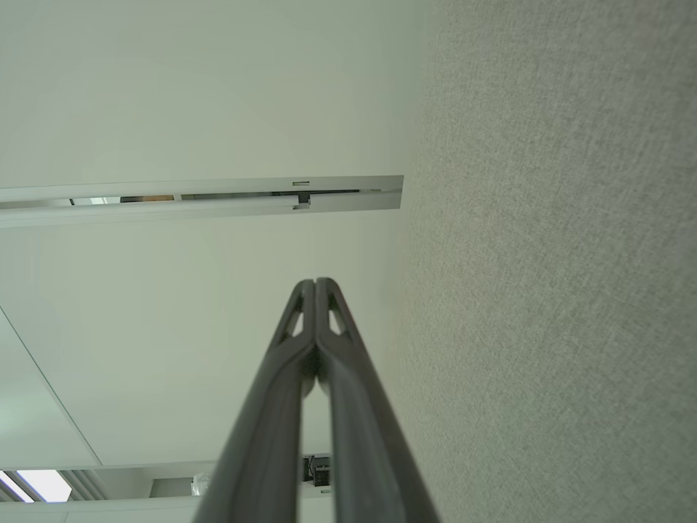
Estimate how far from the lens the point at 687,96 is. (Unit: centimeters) 12.8 cm
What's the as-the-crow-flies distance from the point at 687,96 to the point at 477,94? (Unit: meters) 0.143 m
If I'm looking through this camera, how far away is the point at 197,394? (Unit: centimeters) 103.2 cm
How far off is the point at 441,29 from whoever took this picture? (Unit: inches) 12.3 in
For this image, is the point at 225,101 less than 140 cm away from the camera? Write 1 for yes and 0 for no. 1
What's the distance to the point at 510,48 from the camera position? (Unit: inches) 8.6 in
